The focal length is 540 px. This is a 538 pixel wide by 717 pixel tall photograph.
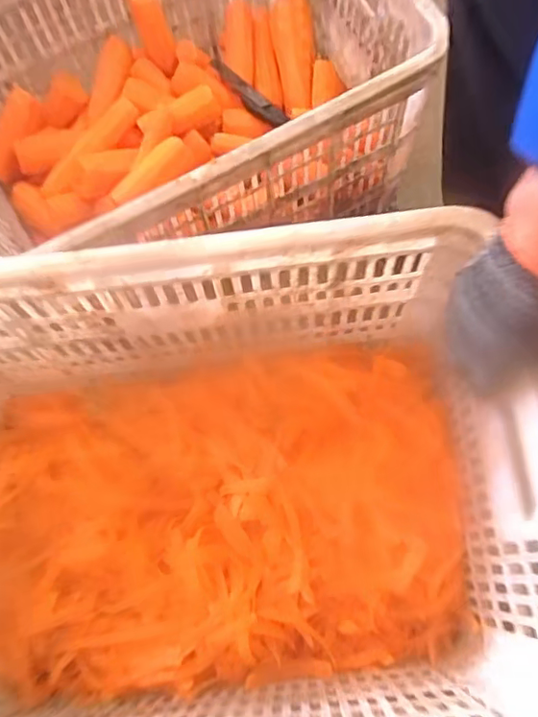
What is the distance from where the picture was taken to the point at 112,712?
50.3 centimetres

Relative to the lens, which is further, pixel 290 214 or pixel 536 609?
pixel 290 214

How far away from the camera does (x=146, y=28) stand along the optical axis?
0.755 meters

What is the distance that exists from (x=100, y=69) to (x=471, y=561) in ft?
2.571

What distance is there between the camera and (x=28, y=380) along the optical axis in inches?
26.62

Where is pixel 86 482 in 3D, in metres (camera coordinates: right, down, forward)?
(-0.213, 0.156, 0.616)

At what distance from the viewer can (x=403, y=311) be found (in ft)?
1.981

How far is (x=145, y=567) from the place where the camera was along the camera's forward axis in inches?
22.54

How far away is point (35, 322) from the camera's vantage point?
55.0cm

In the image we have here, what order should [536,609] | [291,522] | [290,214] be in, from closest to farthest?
[536,609] → [291,522] → [290,214]

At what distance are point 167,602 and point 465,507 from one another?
0.349m

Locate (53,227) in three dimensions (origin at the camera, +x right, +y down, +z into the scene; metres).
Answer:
(-0.279, -0.151, 0.746)

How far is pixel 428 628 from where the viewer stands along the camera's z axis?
575 mm

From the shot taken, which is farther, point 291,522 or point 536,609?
point 291,522

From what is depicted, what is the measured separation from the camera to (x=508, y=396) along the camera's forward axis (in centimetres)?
44.1

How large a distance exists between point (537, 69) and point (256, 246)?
0.222 metres

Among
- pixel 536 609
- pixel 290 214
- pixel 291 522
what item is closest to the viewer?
pixel 536 609

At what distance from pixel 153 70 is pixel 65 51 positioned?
0.120 metres

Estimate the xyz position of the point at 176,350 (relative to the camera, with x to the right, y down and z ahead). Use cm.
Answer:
(-10.9, 0.5, 65.1)

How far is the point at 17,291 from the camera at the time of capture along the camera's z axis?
49.0cm

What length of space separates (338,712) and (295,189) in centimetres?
56.9

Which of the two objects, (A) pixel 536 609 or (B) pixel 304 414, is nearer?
(A) pixel 536 609

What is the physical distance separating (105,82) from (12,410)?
46.0 cm
